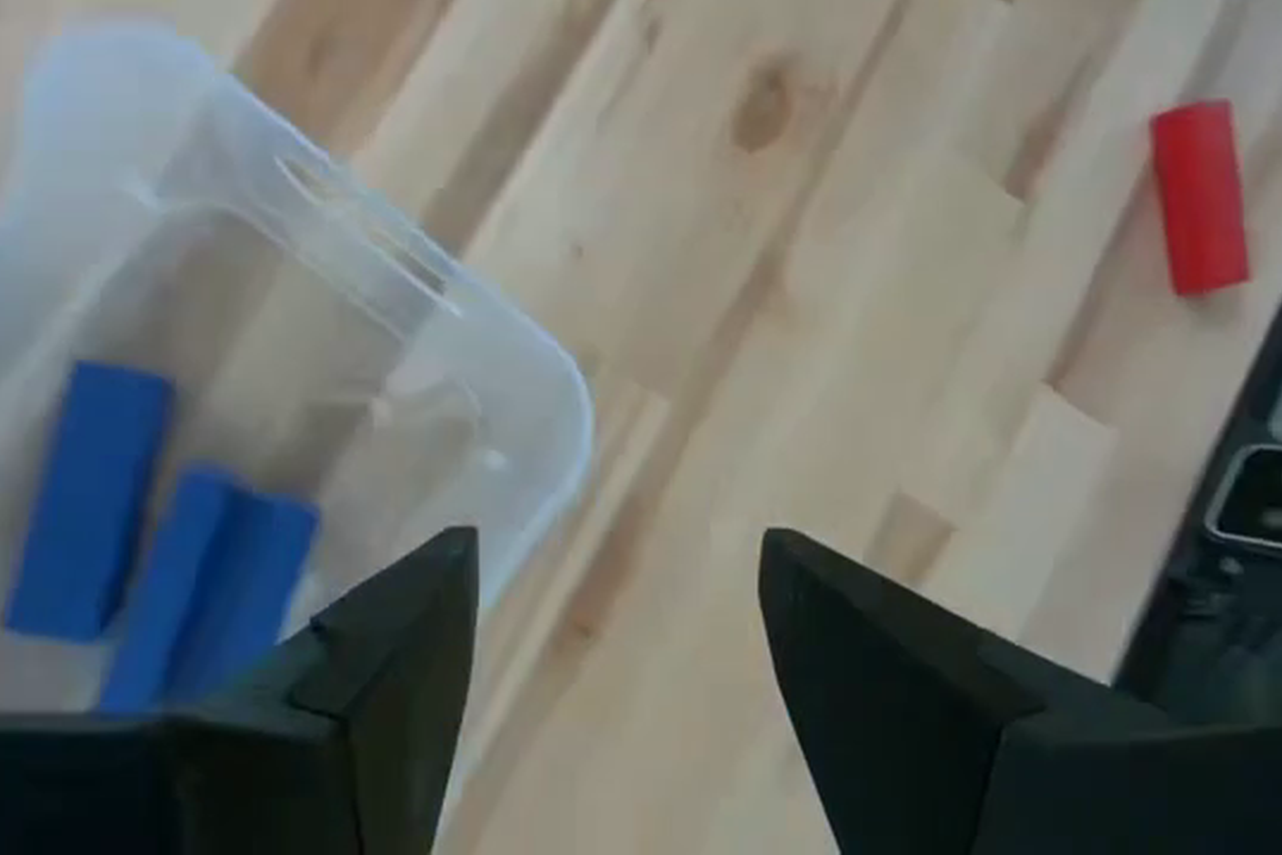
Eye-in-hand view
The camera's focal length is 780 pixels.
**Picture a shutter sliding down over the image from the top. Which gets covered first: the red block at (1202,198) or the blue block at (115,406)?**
The red block

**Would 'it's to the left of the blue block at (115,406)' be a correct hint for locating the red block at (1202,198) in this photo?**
No

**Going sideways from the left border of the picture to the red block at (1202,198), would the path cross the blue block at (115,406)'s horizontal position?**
Yes

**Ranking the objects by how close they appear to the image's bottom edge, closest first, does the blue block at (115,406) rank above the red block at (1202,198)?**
Yes

